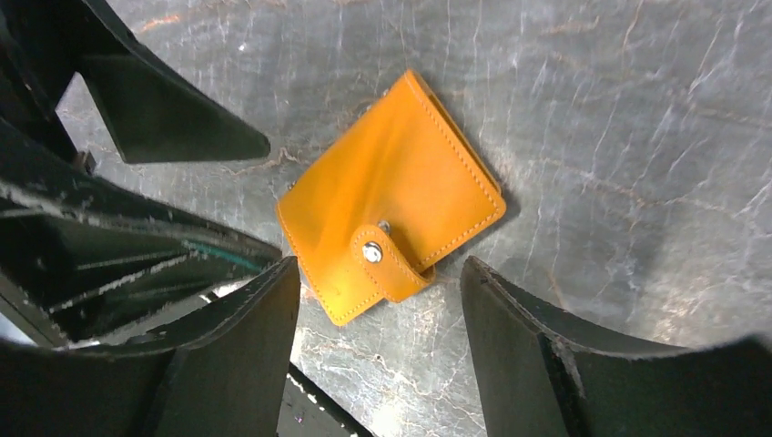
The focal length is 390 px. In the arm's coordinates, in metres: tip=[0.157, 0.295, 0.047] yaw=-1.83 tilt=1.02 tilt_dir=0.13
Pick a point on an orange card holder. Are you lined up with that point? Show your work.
Orange card holder: at (395, 198)
Where the gripper would land if it went straight down: (406, 260)
Error right in the image ≈ -0.008 m
Error up in the image ≈ 0.027 m
Image right, in the arm's axes = (cos(yaw), sin(yaw)) = (cos(-1.83), sin(-1.83)) = (-0.256, -0.967)
Image up, in the arm's axes = (-sin(yaw), cos(yaw)) = (0.967, -0.256)
Move = error right · image right + error up · image up = -0.008 · (-0.256, -0.967) + 0.027 · (0.967, -0.256) = (0.028, 0.001) m
New position = tip + move = (0.157, 0.295) + (0.028, 0.001) = (0.185, 0.296) m
Length of the move = √(0.028² + 0.001²) = 0.028 m
Lined up (within 0.02 m)? 0.028 ≥ 0.02, so no
